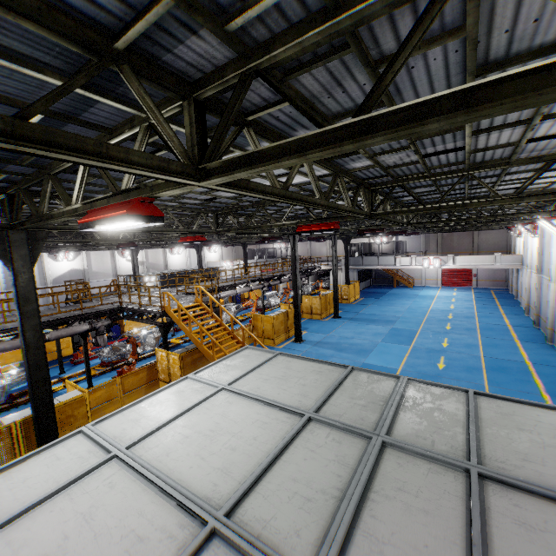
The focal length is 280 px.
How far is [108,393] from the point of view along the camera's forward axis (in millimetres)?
12758

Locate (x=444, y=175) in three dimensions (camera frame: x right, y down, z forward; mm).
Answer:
(5017, -3078, 8383)

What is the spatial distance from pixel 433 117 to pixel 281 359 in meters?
5.71

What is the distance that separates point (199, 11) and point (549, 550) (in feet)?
17.6

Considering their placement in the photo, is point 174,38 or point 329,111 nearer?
point 174,38

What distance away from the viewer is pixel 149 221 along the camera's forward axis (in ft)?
14.0

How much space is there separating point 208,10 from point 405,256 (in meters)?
37.2

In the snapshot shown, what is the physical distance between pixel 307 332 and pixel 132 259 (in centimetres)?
1730

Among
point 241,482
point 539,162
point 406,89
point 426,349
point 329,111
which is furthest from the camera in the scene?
point 426,349

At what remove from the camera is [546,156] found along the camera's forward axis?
7.15 metres

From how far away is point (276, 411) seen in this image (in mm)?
4582

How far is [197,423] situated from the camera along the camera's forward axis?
437cm

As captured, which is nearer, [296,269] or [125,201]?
[125,201]

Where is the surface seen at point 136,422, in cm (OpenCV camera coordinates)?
(-227, 233, 448)

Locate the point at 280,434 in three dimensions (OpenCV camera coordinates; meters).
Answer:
(0.03, 2.26, 4.00)

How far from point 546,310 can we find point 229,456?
81.1 feet

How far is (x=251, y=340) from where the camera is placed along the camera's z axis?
21.3 metres

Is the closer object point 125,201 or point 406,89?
point 406,89

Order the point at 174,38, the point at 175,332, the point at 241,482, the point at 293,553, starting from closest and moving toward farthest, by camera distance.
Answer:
the point at 293,553 < the point at 174,38 < the point at 241,482 < the point at 175,332

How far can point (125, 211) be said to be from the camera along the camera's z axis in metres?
3.97

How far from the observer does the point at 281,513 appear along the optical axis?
2.82 metres

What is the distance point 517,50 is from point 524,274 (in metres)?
31.4

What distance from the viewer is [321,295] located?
94.1 feet
